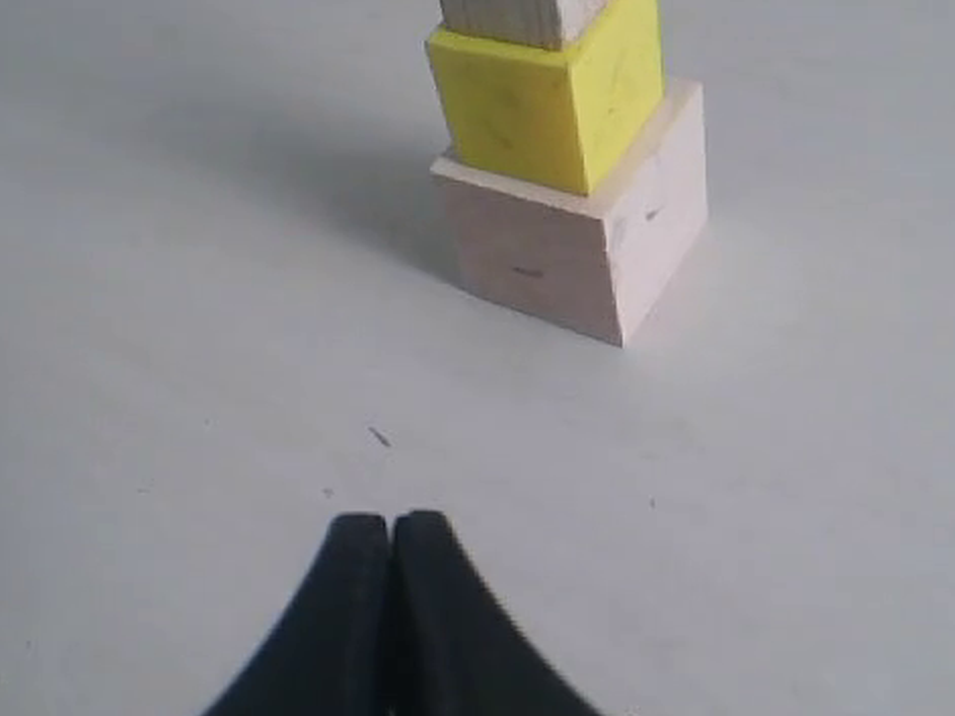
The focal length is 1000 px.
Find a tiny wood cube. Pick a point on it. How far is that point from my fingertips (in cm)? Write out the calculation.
Where the fingertips would meet: at (390, 588), depth ≈ 12.0 cm
Tiny wood cube: at (580, 262), depth ≈ 38.3 cm
Ahead = object depth - fingertip depth = 38.3 - 12.0 = 26.3 cm
Right of the fingertips ≈ 7.6 cm
Down from the fingertips ≈ -5.1 cm
Straight-line distance = √(ahead² + right² + down²) = √(26.3² + 7.6² + (-5.1)²) = 27.8 cm
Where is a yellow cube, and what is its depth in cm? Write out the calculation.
Pixel: (540, 116)
Opposite edges: (451, 131), (661, 64)
Span in pixels = √((661 - 451)² + (131 - 64)²) = 220 px
Actual span ≈ 8.2 cm
Depth = focal length × actual span / span in pixels = 1000 × 8.2 / 220 = 37.3 cm
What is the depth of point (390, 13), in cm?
62.7
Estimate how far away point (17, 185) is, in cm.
62.3
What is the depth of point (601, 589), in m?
0.356
